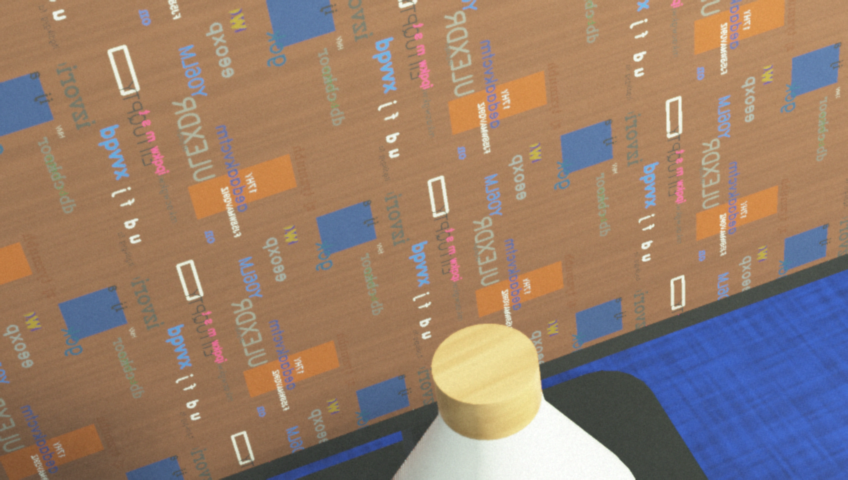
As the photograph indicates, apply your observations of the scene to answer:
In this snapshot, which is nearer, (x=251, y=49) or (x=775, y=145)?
(x=251, y=49)

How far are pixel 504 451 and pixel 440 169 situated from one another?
0.545 ft

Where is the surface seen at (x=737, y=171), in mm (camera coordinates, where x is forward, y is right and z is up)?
(660, 126, 28)

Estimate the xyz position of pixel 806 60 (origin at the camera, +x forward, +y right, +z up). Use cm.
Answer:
(63.3, 14.8, 6.9)

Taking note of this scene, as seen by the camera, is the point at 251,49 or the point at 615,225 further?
the point at 615,225

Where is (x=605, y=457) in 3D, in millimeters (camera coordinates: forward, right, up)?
(504, 56, -67)

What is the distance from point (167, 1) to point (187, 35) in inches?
0.59

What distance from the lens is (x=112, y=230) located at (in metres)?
0.57

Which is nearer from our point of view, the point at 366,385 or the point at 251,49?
the point at 251,49

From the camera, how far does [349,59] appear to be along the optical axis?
0.56 metres

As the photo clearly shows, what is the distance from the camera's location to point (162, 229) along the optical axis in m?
0.58

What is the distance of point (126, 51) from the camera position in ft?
1.72

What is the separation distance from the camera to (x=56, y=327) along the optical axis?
58.8 centimetres

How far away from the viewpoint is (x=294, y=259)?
607mm

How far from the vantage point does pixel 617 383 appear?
0.84m

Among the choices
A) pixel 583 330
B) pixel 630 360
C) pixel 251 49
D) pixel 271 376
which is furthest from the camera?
pixel 630 360

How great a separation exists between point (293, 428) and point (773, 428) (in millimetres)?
277

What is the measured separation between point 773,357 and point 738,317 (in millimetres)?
33

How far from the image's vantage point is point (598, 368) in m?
0.86

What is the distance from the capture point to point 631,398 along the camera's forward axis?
83.3cm

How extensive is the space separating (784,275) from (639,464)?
14.1cm

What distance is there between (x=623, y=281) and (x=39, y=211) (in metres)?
0.25

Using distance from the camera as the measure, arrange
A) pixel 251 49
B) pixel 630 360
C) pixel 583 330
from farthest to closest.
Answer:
1. pixel 630 360
2. pixel 583 330
3. pixel 251 49
